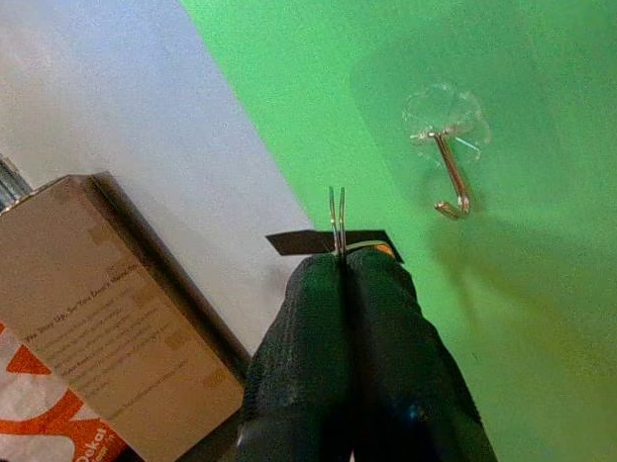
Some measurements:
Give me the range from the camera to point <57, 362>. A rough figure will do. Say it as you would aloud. fifty centimetres
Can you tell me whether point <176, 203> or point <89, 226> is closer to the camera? point <176, 203>
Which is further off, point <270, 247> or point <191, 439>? point <191, 439>
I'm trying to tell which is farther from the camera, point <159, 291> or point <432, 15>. point <159, 291>
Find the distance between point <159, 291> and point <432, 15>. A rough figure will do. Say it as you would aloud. fifty centimetres
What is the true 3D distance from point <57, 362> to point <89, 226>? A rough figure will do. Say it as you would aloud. eighteen centimetres
